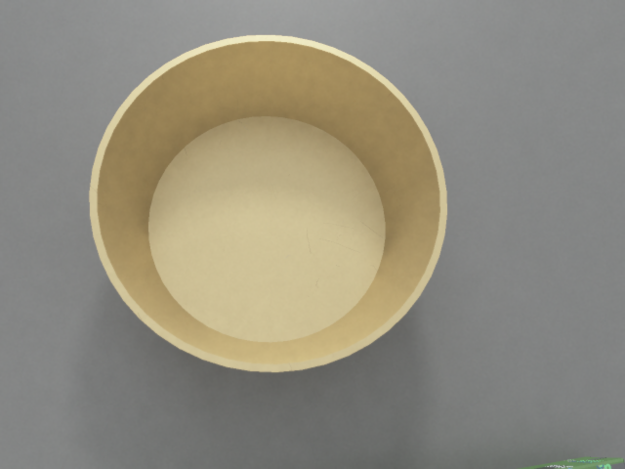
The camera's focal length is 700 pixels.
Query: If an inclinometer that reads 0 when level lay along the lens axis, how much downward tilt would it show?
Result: Roughly 72°
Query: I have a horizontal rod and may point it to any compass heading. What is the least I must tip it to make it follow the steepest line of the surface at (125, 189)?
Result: Roughly 71°
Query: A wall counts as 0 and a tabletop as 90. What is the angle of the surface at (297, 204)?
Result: Roughly 90°
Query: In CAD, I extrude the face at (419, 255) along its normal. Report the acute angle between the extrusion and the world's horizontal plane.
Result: Roughly 17°
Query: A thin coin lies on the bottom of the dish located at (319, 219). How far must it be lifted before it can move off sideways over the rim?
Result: Roughly 4 cm
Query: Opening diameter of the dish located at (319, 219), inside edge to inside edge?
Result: Roughly 11 cm
